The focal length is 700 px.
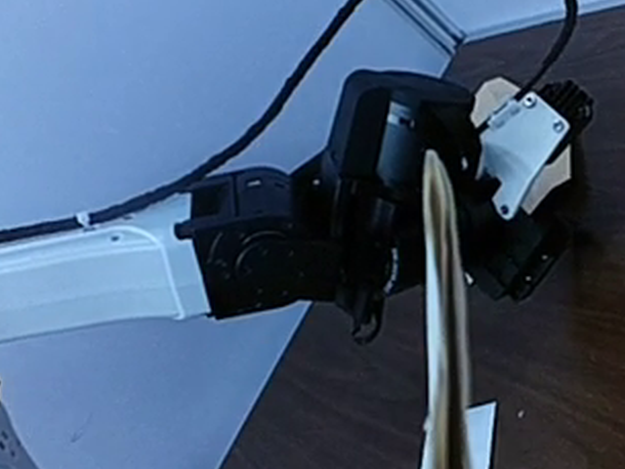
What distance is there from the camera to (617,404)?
39.6cm

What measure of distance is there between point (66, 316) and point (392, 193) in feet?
0.635

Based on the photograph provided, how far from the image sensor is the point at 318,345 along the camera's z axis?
2.386 feet

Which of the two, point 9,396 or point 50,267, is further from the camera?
point 9,396

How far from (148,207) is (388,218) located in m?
0.133

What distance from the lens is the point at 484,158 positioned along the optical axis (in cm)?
43.5

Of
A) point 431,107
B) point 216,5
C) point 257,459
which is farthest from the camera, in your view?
point 216,5

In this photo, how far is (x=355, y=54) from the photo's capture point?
868 mm

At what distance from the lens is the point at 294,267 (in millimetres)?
367

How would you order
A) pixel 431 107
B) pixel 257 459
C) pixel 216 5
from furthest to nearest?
1. pixel 216 5
2. pixel 257 459
3. pixel 431 107

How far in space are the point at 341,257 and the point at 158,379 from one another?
48.0 cm

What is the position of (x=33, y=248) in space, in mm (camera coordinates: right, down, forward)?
(-153, 10, 363)

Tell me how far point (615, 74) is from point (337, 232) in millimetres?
357

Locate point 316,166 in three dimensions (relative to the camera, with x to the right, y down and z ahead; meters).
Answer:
(0.002, -0.038, 0.394)

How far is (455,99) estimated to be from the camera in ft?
1.154

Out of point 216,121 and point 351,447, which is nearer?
point 351,447

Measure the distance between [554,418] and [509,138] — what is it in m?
0.188

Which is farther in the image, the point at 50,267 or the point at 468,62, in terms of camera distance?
the point at 468,62

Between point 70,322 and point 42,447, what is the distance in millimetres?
433

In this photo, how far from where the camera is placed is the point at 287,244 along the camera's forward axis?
1.188 feet

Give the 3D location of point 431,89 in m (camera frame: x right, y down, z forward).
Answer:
(0.061, -0.076, 0.353)

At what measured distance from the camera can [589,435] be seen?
15.79 inches

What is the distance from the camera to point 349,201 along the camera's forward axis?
1.218 ft
